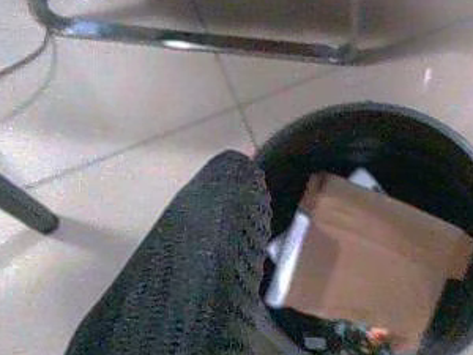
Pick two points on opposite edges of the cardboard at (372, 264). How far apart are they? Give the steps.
Physical span ~ 13.5 cm
Edge pixels: (350, 320), (398, 200)
Span in pixels = sqrt((398 - 350)**2 + (320 - 200)**2) = 129 px
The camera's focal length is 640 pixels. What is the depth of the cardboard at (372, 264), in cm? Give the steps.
Distance from the camera = focal length * physical span / span in pixels = 640 * 13.5 / 129 = 67.0 cm
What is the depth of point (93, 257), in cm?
81.0
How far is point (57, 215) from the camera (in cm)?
83.2
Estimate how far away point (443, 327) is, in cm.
63.4
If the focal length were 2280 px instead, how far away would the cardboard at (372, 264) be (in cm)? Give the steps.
Distance from the camera = focal length * physical span / span in pixels = 2280 * 13.5 / 129 = 238.6 cm
